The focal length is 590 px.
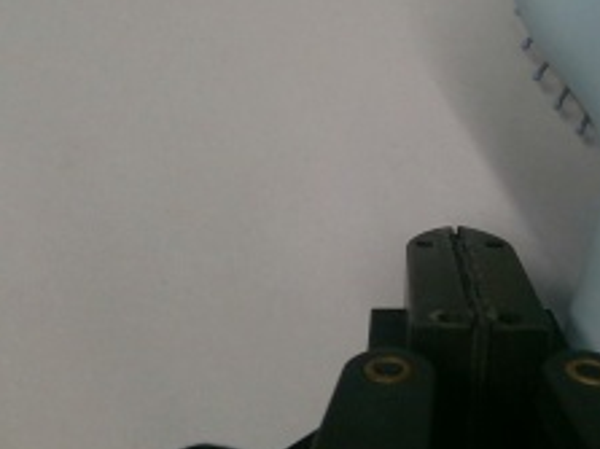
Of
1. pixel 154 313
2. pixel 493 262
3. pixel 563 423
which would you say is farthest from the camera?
pixel 154 313

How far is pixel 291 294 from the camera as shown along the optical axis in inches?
4.91

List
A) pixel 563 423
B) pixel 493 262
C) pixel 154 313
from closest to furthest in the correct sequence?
1. pixel 563 423
2. pixel 493 262
3. pixel 154 313

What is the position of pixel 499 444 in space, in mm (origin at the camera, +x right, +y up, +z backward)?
(26, -29, -74)

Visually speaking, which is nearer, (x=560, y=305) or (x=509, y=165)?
(x=560, y=305)

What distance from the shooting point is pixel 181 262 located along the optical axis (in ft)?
0.44

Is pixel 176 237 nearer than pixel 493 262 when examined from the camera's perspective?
No

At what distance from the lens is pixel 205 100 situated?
0.475 ft

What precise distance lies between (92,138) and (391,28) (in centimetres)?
7.7

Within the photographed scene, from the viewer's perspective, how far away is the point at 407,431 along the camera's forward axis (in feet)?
0.19

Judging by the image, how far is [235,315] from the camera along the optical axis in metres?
0.13

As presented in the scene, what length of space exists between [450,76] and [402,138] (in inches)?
0.70

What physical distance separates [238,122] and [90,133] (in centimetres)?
3.8

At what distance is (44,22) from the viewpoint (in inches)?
6.59

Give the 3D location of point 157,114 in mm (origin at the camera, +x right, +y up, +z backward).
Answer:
(-33, 26, -148)

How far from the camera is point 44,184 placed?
0.500 feet

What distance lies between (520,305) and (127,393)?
0.291ft

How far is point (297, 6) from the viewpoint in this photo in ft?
0.47

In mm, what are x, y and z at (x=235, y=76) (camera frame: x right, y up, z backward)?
(-15, 35, -144)

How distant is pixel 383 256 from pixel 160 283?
0.164 feet

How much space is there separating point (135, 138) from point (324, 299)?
0.205 ft

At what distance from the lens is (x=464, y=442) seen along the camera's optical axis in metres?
0.07

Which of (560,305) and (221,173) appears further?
(221,173)
